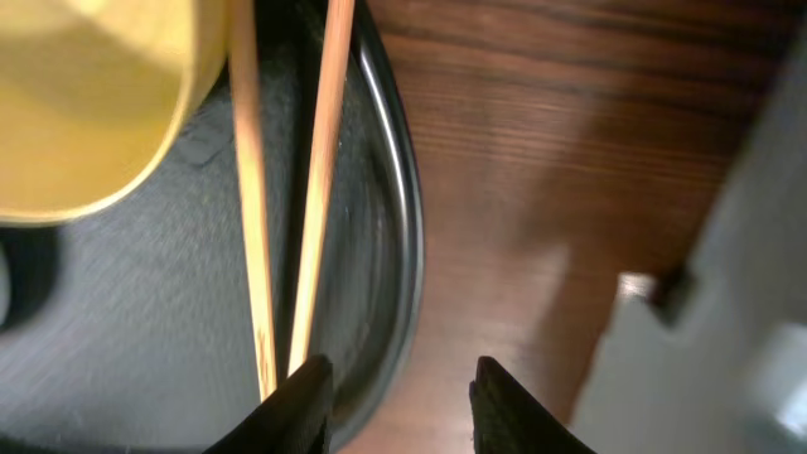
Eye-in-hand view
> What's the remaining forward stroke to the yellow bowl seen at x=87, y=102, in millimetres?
57 millimetres
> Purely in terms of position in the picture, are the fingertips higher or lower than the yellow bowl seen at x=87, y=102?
lower
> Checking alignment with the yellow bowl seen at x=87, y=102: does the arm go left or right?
left
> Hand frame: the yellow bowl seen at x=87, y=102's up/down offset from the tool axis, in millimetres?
54 millimetres up
